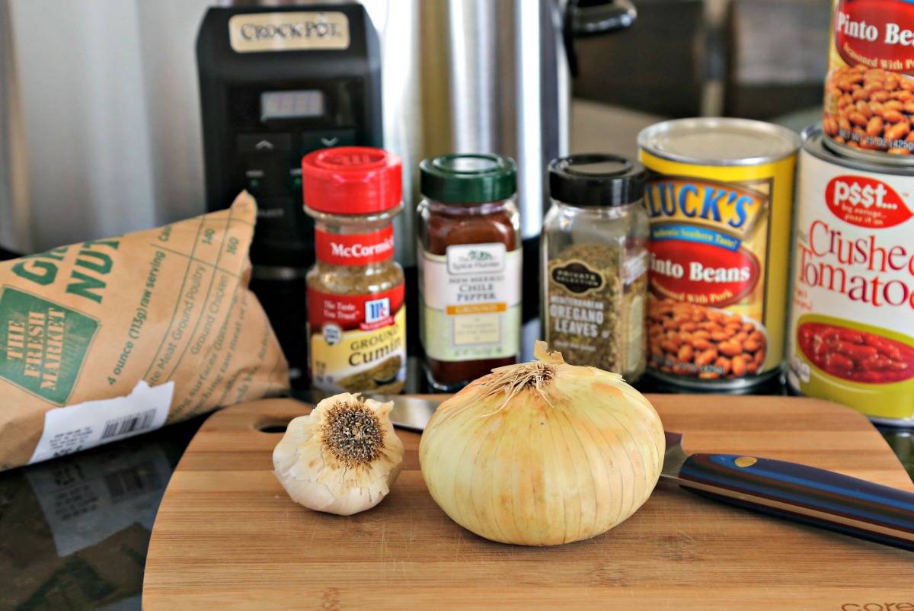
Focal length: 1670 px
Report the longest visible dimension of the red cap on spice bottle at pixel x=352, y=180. 4.3 centimeters
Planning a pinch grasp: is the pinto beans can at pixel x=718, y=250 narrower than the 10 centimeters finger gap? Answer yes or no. yes
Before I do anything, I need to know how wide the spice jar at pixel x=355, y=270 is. 4.2 centimeters
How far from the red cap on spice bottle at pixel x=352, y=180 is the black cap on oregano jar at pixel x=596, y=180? 10.6 centimeters
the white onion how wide 9.3 centimeters
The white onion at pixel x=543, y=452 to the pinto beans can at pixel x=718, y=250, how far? 16.1 centimeters
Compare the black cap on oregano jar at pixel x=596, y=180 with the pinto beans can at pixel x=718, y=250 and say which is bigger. the pinto beans can
